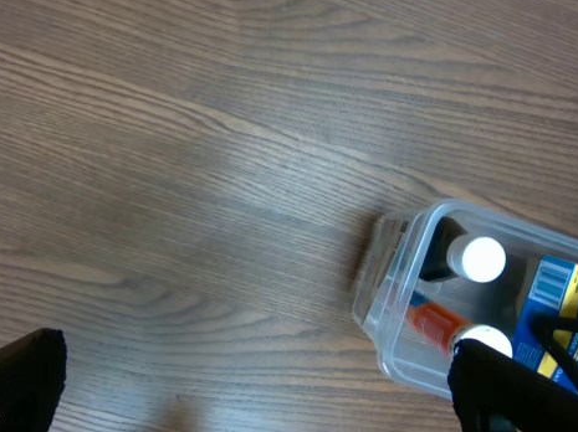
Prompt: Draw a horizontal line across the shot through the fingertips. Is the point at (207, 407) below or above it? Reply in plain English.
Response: The point at (207, 407) appears below the fingertips in the shot.

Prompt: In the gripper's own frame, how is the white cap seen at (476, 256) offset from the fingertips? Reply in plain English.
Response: Go 141 mm right, 68 mm down and 148 mm forward.

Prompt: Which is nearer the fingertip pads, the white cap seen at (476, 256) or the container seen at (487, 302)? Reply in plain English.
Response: My pick is the white cap.

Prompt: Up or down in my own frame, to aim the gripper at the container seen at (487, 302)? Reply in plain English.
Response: It's down in the gripper's frame.

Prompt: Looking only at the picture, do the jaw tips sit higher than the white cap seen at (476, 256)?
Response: No.

